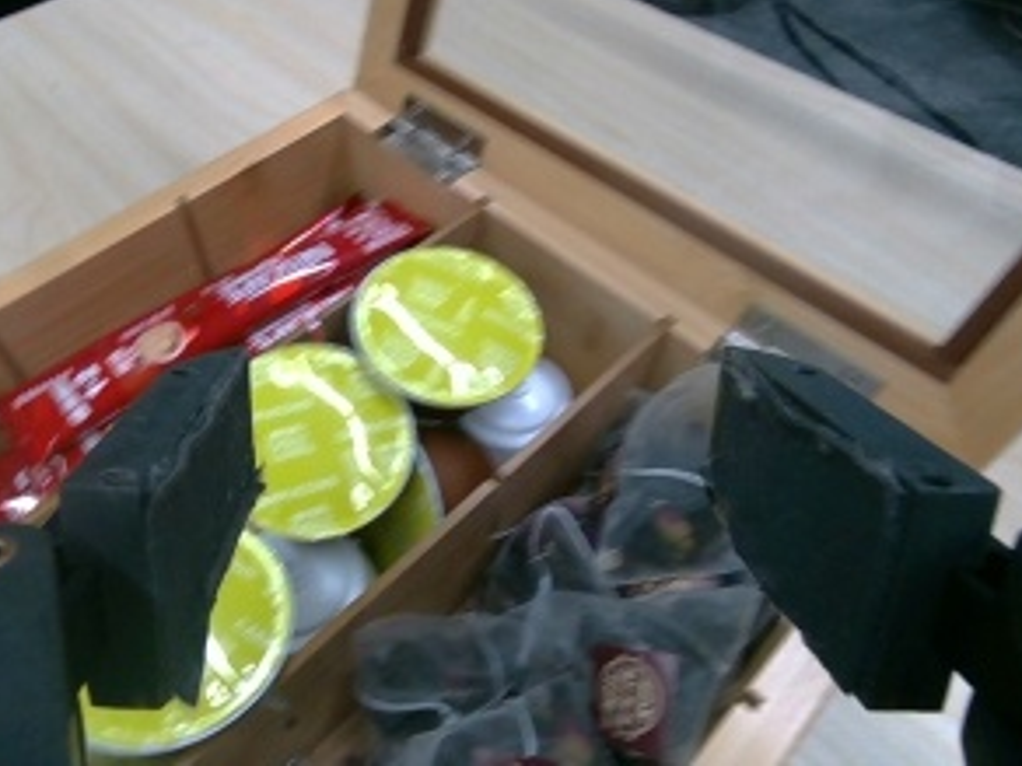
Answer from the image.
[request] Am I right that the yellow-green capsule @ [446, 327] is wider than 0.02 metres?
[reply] yes
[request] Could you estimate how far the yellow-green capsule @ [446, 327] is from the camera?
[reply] approx. 212 millimetres
